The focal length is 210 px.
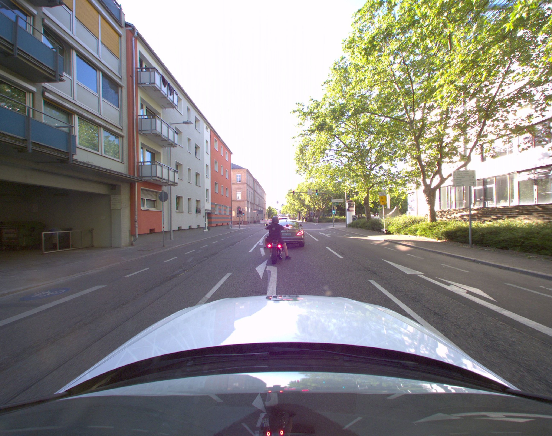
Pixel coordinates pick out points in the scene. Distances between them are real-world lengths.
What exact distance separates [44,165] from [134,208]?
4479mm

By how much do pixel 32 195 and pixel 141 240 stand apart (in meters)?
5.89

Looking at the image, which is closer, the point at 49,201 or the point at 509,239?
the point at 509,239

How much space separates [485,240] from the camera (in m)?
9.04

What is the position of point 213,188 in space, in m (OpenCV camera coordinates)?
(-8.14, -3.39, 25.51)

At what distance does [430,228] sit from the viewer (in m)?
12.6

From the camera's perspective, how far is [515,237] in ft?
26.0

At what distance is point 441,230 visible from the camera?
11.5 metres

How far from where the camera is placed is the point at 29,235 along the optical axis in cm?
1043

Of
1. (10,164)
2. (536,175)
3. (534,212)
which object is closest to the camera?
(10,164)

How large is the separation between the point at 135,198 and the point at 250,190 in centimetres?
4619

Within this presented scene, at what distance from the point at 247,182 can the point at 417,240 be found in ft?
148

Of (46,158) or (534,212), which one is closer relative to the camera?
(46,158)

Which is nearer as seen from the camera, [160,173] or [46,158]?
[46,158]

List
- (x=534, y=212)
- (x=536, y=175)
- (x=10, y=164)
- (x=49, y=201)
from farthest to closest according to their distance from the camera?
1. (x=536, y=175)
2. (x=534, y=212)
3. (x=49, y=201)
4. (x=10, y=164)

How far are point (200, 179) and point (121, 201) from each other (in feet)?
35.2

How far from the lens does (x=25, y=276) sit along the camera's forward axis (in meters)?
6.00

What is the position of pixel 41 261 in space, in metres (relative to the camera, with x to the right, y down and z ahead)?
(-8.80, 1.64, 7.62)

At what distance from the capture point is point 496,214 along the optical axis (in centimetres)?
1579

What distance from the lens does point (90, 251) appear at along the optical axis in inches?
392

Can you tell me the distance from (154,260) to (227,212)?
2414 cm

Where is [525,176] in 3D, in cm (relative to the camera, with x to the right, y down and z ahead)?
(2280, -368, 1915)

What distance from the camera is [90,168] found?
27.4 ft
